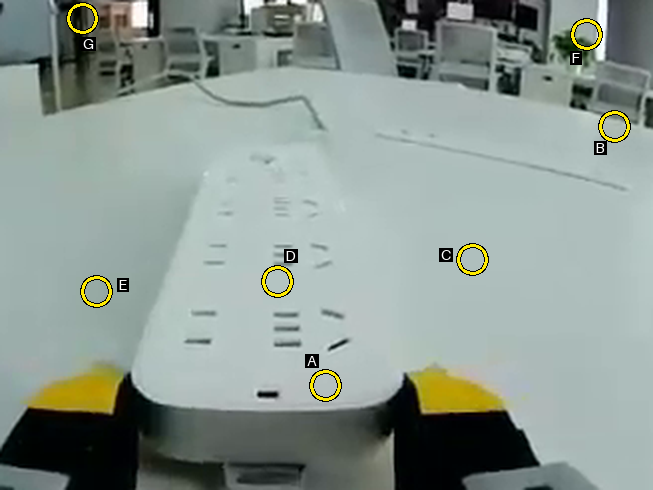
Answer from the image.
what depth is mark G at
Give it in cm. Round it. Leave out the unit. 405
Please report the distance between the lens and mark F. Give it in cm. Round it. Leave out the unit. 413
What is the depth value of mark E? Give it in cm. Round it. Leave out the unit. 18
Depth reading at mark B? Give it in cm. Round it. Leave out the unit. 70
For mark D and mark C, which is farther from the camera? mark C
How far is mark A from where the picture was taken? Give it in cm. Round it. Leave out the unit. 10
